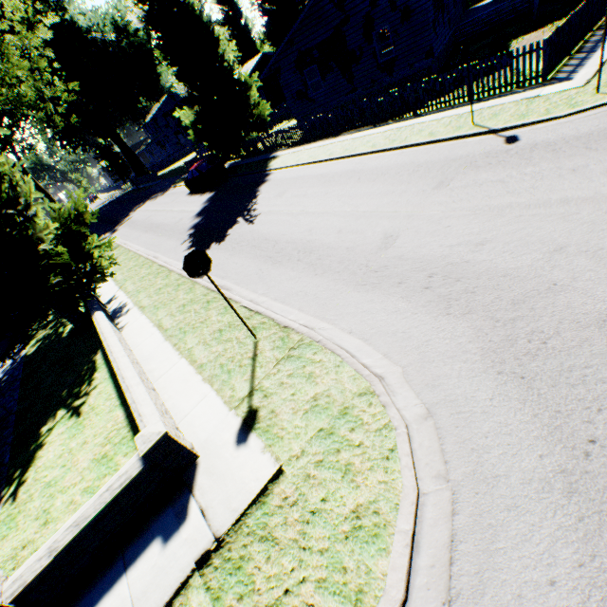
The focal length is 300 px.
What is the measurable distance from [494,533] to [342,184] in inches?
435

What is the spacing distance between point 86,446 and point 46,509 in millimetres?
1183

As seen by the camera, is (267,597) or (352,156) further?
(352,156)

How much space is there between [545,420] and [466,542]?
5.21 feet

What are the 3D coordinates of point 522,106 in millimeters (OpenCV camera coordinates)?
(6950, -6256, 9648)

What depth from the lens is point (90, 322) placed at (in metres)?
11.9

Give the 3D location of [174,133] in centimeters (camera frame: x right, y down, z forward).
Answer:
(-2670, -3511, 6259)

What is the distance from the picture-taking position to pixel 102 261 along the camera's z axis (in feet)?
36.3

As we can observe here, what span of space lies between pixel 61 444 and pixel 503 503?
8.69 m

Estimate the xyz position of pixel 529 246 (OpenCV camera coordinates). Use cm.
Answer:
(401, -102, 538)

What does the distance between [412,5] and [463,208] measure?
676 inches

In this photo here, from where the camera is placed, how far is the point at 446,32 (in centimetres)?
2083

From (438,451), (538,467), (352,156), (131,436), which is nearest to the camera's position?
(538,467)

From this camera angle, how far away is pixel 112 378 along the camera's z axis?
8242 millimetres

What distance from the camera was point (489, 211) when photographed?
6.59m

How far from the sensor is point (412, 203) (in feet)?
27.2

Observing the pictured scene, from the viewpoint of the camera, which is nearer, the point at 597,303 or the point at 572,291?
the point at 597,303

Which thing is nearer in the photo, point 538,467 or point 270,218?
point 538,467

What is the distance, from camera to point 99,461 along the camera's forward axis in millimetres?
6062

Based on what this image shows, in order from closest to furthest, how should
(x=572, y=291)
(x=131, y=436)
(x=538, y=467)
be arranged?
(x=538, y=467), (x=572, y=291), (x=131, y=436)

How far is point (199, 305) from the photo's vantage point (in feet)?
29.5

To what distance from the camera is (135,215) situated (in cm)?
2950

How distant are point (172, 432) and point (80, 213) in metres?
11.1
